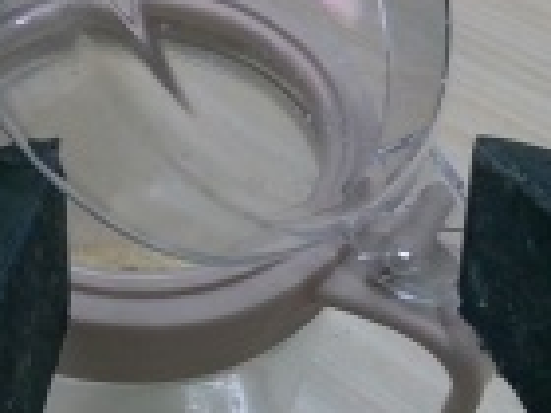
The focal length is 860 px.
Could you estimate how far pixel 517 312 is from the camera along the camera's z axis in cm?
9.0

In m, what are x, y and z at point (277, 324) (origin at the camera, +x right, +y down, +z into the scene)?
(0.000, 0.018, 0.131)

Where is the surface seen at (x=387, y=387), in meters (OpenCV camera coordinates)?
(0.027, 0.045, 0.222)

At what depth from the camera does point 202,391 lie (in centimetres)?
21.0

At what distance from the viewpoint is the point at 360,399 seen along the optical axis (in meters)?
0.218

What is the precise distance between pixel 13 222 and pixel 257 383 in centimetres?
14.7

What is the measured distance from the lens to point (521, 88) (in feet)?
0.999

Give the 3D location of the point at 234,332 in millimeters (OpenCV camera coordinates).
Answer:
(-6, 18, 127)

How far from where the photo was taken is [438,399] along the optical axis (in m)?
0.222

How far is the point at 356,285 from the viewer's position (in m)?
0.129

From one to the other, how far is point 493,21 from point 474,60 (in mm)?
27

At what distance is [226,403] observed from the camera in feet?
0.688

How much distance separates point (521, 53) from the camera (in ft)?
1.042

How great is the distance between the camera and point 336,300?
0.131m
